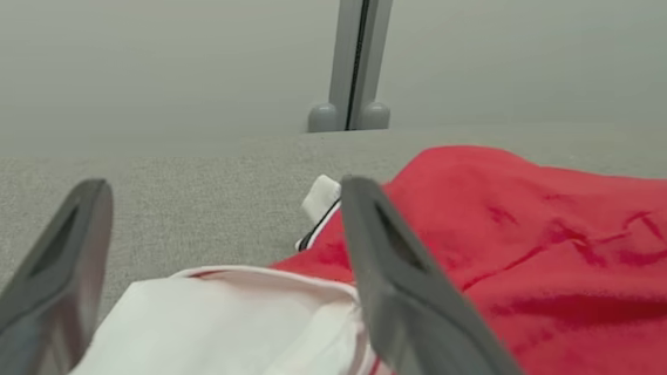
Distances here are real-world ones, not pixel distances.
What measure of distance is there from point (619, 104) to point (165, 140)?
66.3 centimetres

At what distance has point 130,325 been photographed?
19.2 cm

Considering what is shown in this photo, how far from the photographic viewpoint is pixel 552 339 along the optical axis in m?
0.208

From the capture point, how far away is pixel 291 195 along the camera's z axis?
1.169ft

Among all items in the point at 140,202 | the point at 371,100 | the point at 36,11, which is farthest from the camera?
the point at 371,100

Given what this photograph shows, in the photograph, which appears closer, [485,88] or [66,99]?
[66,99]

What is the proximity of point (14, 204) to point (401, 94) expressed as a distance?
57.7 cm

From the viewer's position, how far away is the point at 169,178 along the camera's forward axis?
36.4 cm

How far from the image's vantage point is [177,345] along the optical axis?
0.186 metres

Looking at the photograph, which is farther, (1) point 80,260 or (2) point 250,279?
(2) point 250,279

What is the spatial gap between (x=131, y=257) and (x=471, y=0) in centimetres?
60.9

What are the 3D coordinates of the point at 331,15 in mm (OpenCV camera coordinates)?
(-2, -216, 717)

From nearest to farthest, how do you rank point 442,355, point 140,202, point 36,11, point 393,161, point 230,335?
point 442,355, point 230,335, point 140,202, point 393,161, point 36,11

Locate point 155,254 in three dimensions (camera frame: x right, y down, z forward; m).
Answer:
(-0.092, 0.036, 0.292)

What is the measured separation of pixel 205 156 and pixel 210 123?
14.44 inches

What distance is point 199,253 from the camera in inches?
11.61

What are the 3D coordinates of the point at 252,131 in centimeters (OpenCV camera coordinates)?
(-10.8, -7.5, 76.5)

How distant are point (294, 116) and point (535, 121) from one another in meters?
0.358

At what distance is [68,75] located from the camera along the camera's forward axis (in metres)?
0.660

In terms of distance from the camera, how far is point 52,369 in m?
0.072

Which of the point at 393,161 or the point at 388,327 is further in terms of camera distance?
the point at 393,161

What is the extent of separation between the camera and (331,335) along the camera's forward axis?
7.01 inches

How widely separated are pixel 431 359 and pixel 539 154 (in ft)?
1.289
